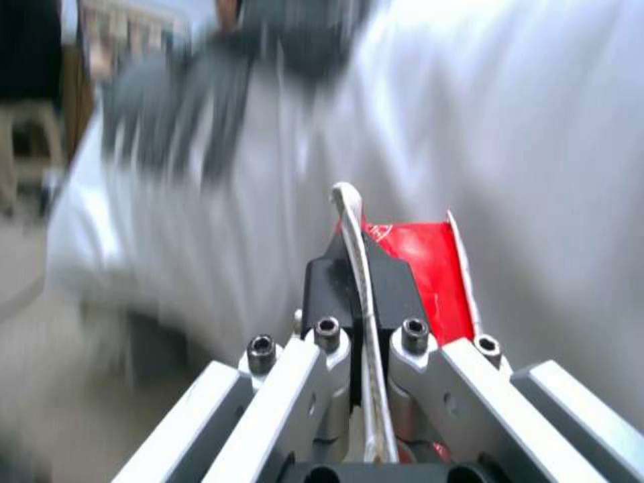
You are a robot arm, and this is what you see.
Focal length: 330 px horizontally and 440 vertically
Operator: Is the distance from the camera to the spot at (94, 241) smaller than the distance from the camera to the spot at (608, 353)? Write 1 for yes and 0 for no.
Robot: 0
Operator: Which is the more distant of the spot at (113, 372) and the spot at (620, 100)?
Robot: the spot at (113, 372)
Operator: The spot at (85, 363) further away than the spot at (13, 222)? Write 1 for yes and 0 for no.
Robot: 0
